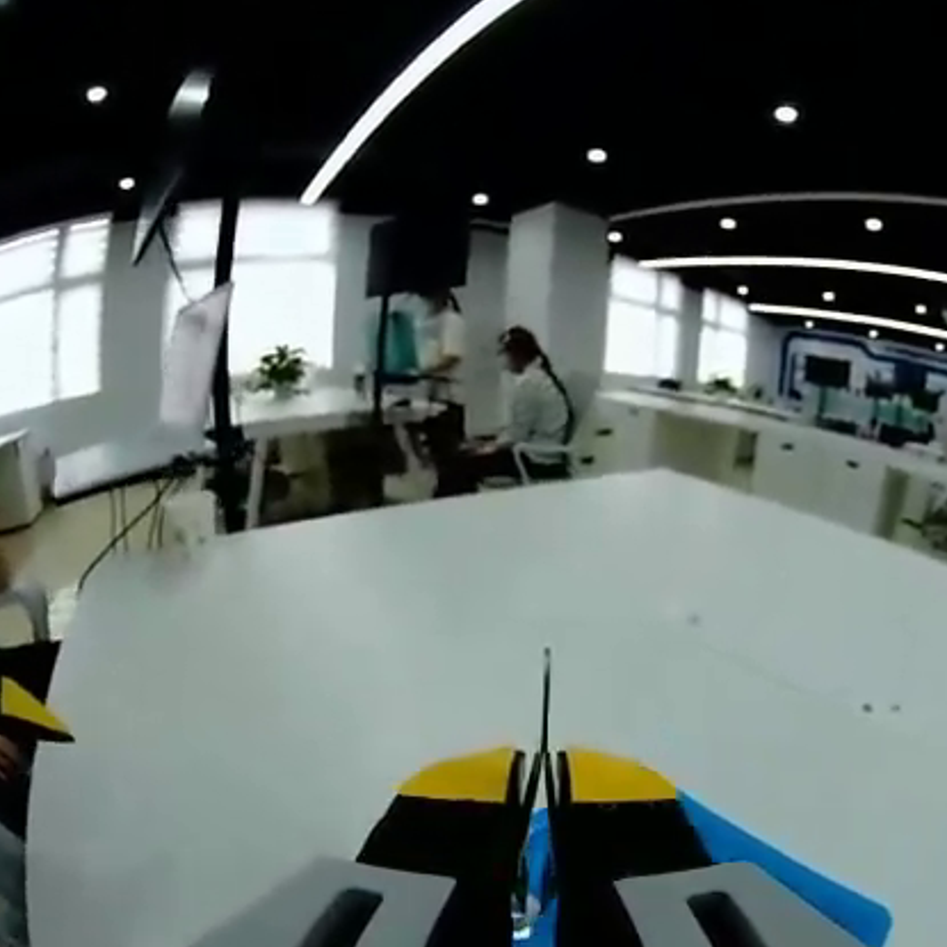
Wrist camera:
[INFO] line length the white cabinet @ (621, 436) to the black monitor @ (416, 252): 214.7 centimeters
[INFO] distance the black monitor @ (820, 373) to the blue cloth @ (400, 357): 491.5 centimeters
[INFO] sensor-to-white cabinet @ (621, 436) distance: 339.9 centimeters
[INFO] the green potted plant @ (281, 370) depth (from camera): 268.7 centimeters
